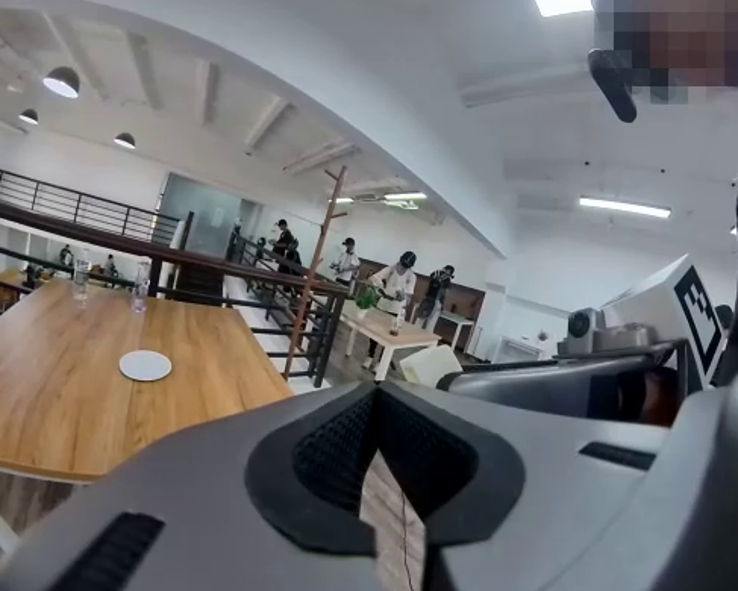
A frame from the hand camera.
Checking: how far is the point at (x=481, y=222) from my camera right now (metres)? About 2.740 m.
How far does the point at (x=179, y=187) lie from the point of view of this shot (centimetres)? Its depth is about 456.8 cm.
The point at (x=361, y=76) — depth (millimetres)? I'd say 1236 mm.
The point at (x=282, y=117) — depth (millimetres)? The depth is 3443 mm.
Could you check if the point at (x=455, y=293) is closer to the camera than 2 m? No
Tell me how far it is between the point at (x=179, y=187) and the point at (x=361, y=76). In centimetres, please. Around 599.8 cm, point to point.
